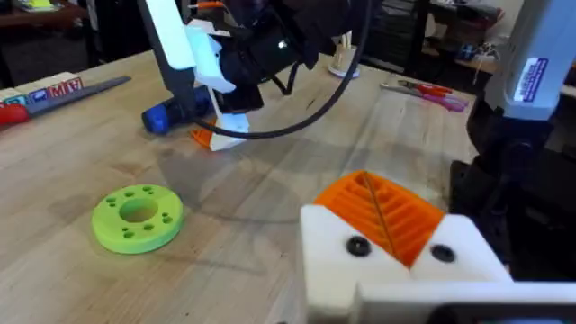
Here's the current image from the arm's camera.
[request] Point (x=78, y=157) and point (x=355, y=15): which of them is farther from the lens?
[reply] point (x=78, y=157)
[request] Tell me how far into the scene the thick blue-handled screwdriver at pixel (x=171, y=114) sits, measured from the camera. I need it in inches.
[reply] 19.9
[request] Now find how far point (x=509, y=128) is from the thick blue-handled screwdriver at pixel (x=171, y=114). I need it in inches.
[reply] 17.8
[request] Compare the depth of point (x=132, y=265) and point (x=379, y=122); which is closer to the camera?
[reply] point (x=132, y=265)
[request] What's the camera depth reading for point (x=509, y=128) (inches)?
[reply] 14.7
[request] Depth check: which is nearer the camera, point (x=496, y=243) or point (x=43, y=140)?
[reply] point (x=496, y=243)
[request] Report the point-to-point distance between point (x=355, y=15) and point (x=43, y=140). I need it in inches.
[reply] 17.2
